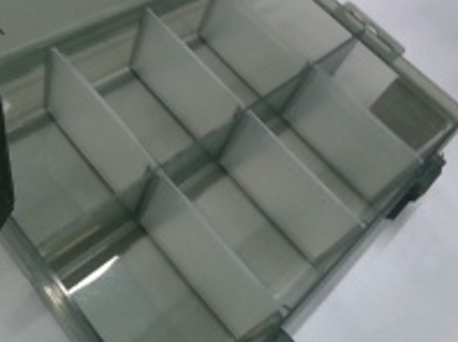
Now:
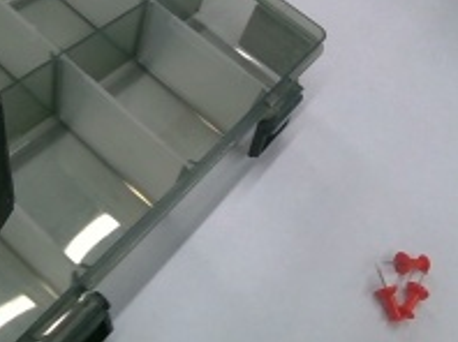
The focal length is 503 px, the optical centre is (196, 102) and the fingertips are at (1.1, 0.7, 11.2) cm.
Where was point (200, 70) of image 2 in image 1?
[348, 133]
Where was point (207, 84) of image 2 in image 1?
[353, 147]
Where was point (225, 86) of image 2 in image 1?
[374, 152]
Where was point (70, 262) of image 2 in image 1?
[271, 302]
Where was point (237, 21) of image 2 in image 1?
[371, 89]
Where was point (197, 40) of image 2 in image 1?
[355, 106]
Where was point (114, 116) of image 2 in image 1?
[289, 169]
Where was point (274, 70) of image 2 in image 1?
[402, 138]
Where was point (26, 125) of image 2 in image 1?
[195, 166]
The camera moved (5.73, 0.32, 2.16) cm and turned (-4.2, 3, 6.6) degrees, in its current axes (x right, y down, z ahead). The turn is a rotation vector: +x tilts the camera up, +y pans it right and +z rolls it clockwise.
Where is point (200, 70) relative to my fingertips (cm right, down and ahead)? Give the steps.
In image 1: (348, 133)
Lens distortion: small
Corrected for the turn = (348, 133) rotated by (4.2, -3, -6.6) degrees = (320, 80)
Disparity in x = 320 - 200 = 120 px
Pixels from centre = 320 - 196 = 124 px
Depth = (focal length * move right - pixels from centre * move ahead) / disparity = (503 * 5.73 - 124 * 2.16) / 120 = (2882.19 - 267.84) / 120 = 2614.35 / 120 = 21.8 cm
Right of the camera = (x - centre x) * depth / focal length = (200 - 196) * 21.8 / 503 = 0.2 cm
Down from the camera = (y - centre y) * depth / focal length = (70 - 102) * 21.8 / 503 = -1.4 cm
From the fingertips = (right, down, depth) - fingertips = (0.2, -1.4, 21.8) - (1.1, 0.7, 11.2) = (-0.9, -2.1, 10.6) cm
Between the fingers? no
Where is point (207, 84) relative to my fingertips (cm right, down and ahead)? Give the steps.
In image 1: (353, 147)
Lens distortion: small
Corrected for the turn = (353, 147) rotated by (4.2, -3, -6.6) degrees = (326, 93)
Disparity in x = 326 - 207 = 119 px
Pixels from centre = 326 - 196 = 130 px
Depth = (focal length * move right - pixels from centre * move ahead) / disparity = (503 * 5.73 - 130 * 2.16) / 119 = (2882.19 - 280.8) / 119 = 2601.39 / 119 = 21.9 cm
Right of the camera = (x - centre x) * depth / focal length = (207 - 196) * 21.9 / 503 = 0.5 cm
Down from the camera = (y - centre y) * depth / focal length = (84 - 102) * 21.9 / 503 = -0.8 cm
From the fingertips = (right, down, depth) - fingertips = (0.5, -0.8, 21.9) - (1.1, 0.7, 11.2) = (-0.6, -1.5, 10.7) cm
Between the fingers? no
